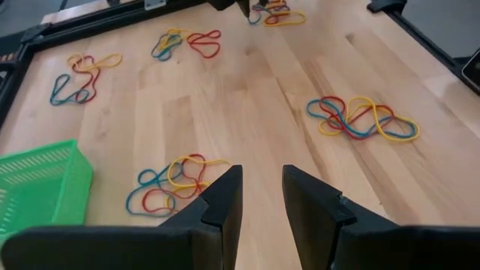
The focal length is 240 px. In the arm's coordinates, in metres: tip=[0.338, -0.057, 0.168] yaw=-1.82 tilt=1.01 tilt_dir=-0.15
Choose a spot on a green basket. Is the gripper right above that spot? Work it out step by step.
Green basket: at (46, 172)
Where the gripper would land: (281, 258)
Gap right in the picture ≈ -0.316 m
Gap up in the picture ≈ 0.116 m
Picture right, in the arm's axes = (cos(yaw), sin(yaw)) = (cos(-1.82), sin(-1.82)) = (-0.247, -0.969)
Picture up, in the arm's axes = (-sin(yaw), cos(yaw)) = (0.969, -0.247)
Move = gap right * picture right + gap up * picture up = -0.316 * (-0.247, -0.969) + 0.116 * (0.969, -0.247) = (0.190, 0.278) m
New position = tip + move = (0.338, -0.057) + (0.190, 0.278) = (0.528, 0.221) m
Length of the move = sqrt(0.190^2 + 0.278^2) = 0.337 m
Lined up (within 0.02 m)? 0.337 >= 0.02, so no
